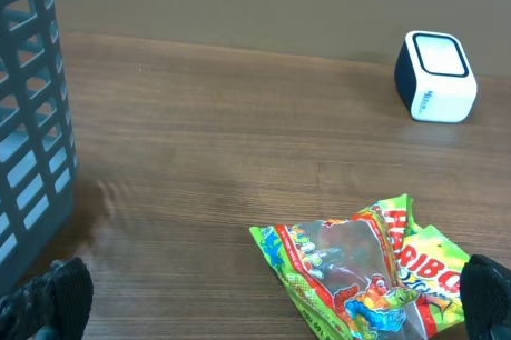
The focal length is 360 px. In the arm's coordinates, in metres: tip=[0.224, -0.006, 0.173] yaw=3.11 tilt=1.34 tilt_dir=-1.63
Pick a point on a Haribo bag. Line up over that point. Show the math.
Haribo bag: pixel (367, 267)
Spot straight below the gripper: below the picture
Gap right in the picture ~ 0.085 m
Gap up in the picture ~ 0.100 m
Picture right, in the arm's axes = (cos(yaw), sin(yaw)) = (cos(3.11), sin(3.11)) = (-1.000, 0.032)
Picture up, in the arm's axes = (-sin(yaw), cos(yaw)) = (-0.032, -1.000)
Move = gap right * picture right + gap up * picture up = 0.085 * (-1.000, 0.032) + 0.100 * (-0.032, -1.000) = (-0.088, -0.097) m
Target = tip + move = (0.224, -0.006) + (-0.088, -0.097) = (0.136, -0.103) m
Length of the move = sqrt((-0.088)**2 + (-0.097)**2) = 0.131 m
Lined up before moving (within 0.02 m)? 0.131 >= 0.02, so no
